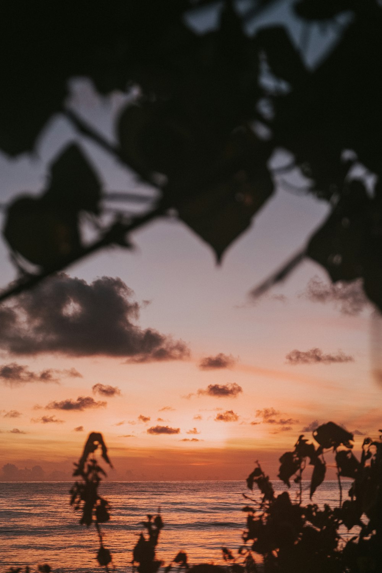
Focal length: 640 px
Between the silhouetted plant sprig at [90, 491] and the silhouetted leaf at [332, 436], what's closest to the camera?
The silhouetted leaf
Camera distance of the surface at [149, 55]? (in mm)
688 millimeters
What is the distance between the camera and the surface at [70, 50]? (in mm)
666 millimeters
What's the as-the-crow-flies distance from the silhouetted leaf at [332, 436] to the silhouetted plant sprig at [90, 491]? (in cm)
72.4 centimeters
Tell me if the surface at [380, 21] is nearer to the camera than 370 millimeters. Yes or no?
No
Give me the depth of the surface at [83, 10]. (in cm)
66.3 centimeters
